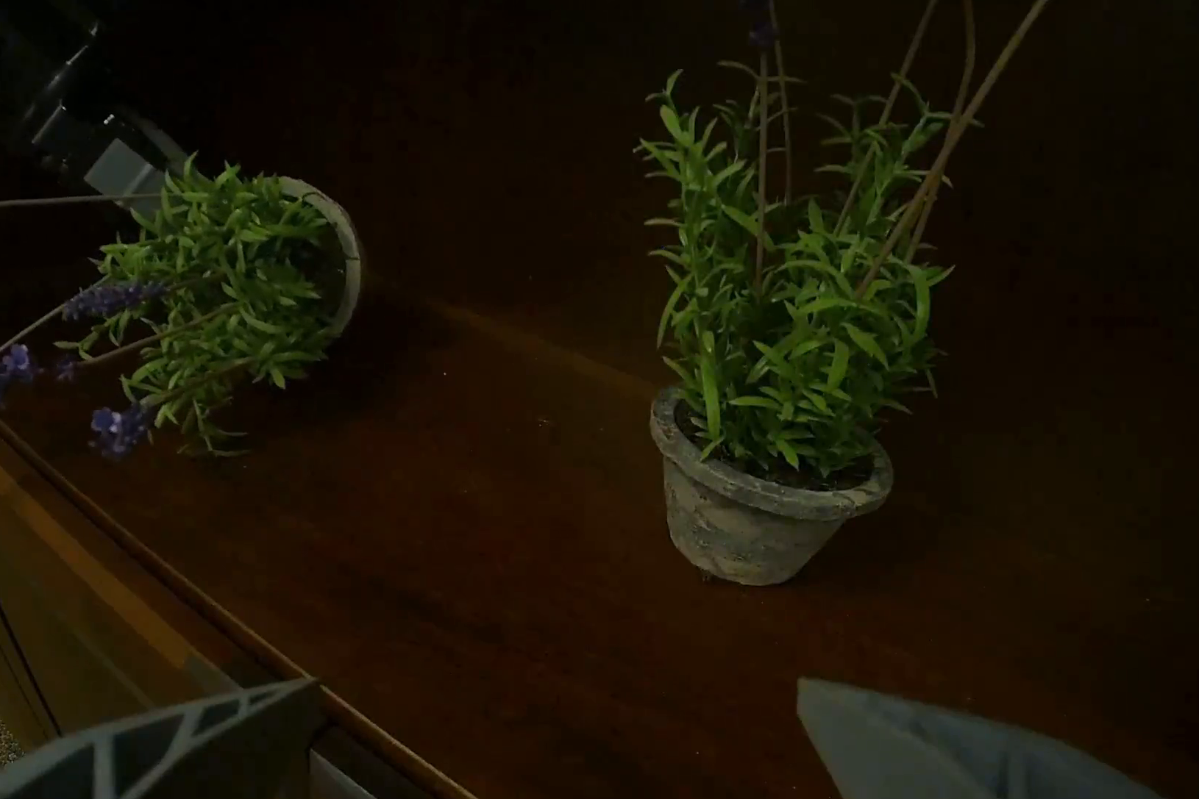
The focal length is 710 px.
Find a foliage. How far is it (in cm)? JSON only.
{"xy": [216, 268], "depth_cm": 30.7}
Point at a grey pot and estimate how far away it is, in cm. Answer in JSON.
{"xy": [752, 531], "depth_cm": 27.5}
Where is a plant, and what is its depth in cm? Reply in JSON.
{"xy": [791, 329], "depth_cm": 23.6}
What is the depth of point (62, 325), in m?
0.41
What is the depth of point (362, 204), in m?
0.51
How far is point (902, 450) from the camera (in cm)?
37.2
